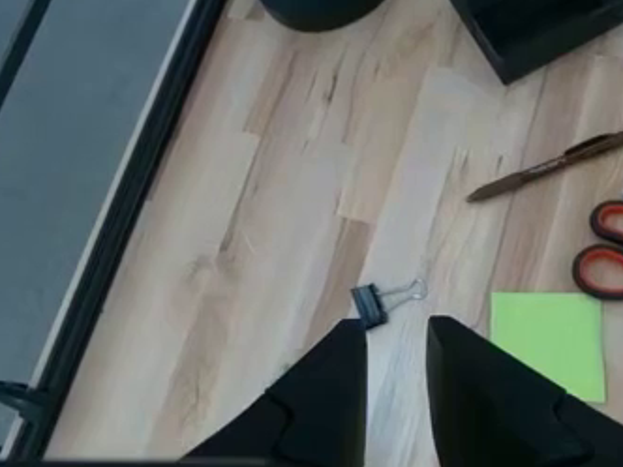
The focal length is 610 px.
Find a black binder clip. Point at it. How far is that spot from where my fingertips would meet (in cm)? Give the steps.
Where the fingertips would meet: at (400, 348), depth: about 11.0 cm
Black binder clip: at (374, 301), depth: about 47.1 cm
Forward = object depth - fingertip depth = 47.1 - 11.0 = 36.1 cm
Right of the fingertips: about 1.4 cm
Down from the fingertips: about 2.6 cm
Distance = sqrt(forward^2 + right^2 + down^2) = sqrt(36.1^2 + 1.4^2 + 2.6^2) = 36.2 cm
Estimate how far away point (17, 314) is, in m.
1.692
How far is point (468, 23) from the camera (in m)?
0.509
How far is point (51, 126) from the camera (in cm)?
186.1
